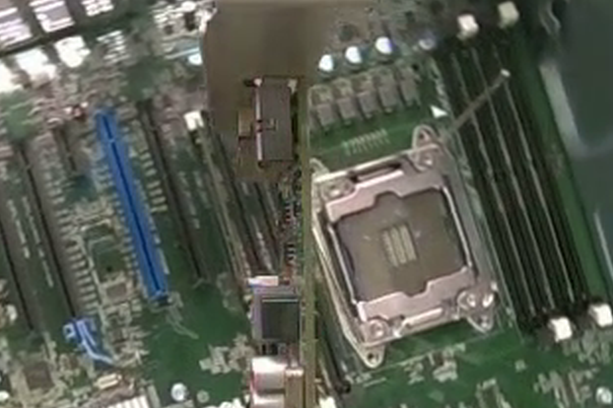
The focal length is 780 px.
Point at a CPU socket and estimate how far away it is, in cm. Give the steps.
Pixel: (408, 269)
Opposite edges: (373, 162), (427, 329)
Span in the image = √((427 − 373)² + (329 − 162)²) = 176 px
Actual span ≈ 8.5 cm
Depth = focal length × actual span ÷ span in the image = 780 × 8.5 ÷ 176 = 37.7 cm
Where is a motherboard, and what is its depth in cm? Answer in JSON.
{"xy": [79, 233], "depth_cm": 38.1}
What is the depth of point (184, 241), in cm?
37.6
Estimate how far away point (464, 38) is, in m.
0.370
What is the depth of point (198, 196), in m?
0.379
